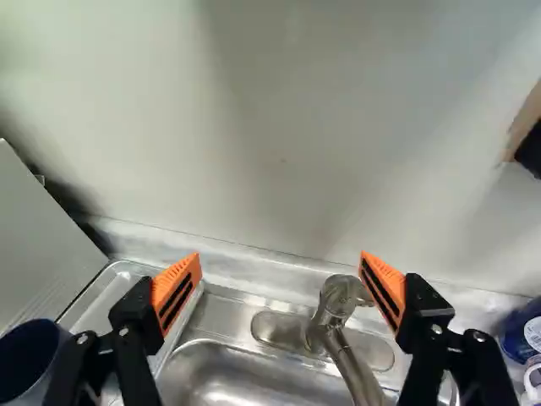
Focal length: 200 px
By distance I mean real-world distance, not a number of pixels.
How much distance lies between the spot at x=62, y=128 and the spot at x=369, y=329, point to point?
64.9 cm
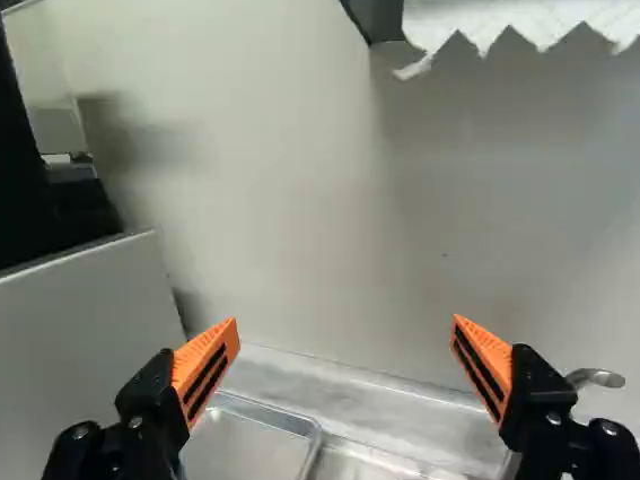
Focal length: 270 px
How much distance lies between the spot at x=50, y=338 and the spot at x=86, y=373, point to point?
5.6 cm
